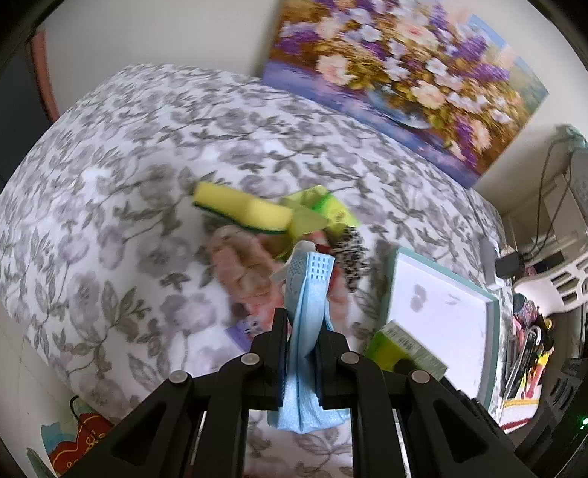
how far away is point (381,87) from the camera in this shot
Roughly 391 mm
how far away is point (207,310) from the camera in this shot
Roughly 234 mm
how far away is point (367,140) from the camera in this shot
Roughly 438 mm
